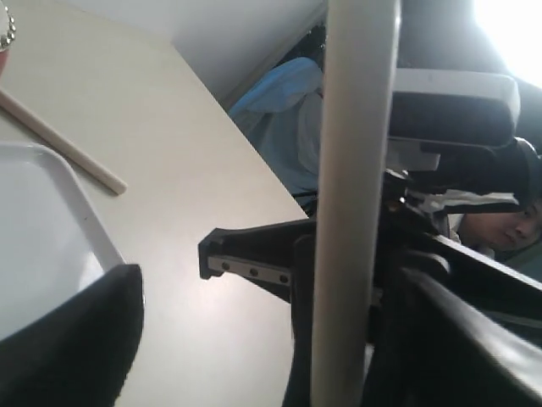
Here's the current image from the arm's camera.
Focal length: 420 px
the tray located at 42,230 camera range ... 35.0 centimetres
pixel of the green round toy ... No green round toy in this image
